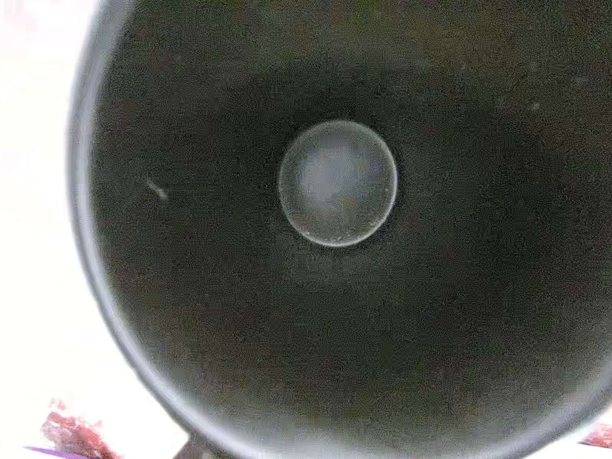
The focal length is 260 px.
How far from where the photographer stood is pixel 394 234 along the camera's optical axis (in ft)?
0.357

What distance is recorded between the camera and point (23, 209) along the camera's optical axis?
6.24 inches

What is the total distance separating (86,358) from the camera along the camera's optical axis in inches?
7.06

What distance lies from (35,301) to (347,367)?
0.219 metres

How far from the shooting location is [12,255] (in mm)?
166

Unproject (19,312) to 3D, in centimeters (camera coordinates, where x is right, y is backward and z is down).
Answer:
(-19.5, -17.5, 5.3)

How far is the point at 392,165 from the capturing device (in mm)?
117

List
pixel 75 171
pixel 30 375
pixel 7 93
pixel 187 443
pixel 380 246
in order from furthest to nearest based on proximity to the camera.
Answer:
pixel 30 375, pixel 7 93, pixel 380 246, pixel 187 443, pixel 75 171

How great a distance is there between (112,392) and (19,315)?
0.079 meters

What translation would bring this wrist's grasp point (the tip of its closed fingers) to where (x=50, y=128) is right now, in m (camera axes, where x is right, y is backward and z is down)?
(-0.145, -0.052, -0.105)

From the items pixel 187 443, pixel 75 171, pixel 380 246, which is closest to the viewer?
pixel 75 171

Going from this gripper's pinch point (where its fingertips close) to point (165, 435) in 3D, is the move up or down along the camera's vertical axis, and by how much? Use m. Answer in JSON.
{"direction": "down", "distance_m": 0.091}

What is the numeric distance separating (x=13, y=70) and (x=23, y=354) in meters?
0.174

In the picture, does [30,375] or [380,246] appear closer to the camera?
[380,246]

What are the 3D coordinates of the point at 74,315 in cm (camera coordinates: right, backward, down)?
(-15.6, -17.3, 5.4)

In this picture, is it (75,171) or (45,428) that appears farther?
(45,428)

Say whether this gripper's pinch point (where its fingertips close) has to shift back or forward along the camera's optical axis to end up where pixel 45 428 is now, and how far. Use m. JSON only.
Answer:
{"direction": "forward", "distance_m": 0.100}

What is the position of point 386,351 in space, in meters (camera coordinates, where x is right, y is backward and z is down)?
(0.021, -0.068, 0.030)

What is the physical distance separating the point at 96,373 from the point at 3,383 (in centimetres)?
7.5

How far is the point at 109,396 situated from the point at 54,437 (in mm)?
62

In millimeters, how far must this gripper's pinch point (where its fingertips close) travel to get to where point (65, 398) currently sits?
207

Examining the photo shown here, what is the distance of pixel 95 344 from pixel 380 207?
0.205 metres

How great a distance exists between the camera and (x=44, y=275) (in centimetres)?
16.7

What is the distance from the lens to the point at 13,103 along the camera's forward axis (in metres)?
0.145

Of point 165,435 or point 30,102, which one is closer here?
point 30,102

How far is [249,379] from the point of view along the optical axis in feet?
0.184

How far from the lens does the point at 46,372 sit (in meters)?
0.184
